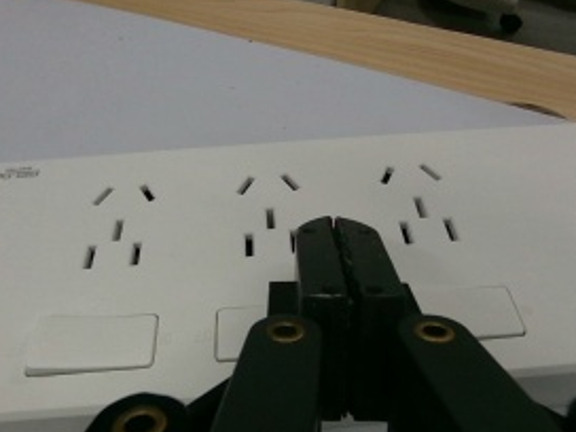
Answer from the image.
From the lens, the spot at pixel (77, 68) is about 238 mm away.
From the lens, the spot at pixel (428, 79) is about 261 mm away.
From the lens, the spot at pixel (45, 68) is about 239 mm away.
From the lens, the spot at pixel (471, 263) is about 121 mm away.
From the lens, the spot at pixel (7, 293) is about 120 mm away.
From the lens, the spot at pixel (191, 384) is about 96 mm away.
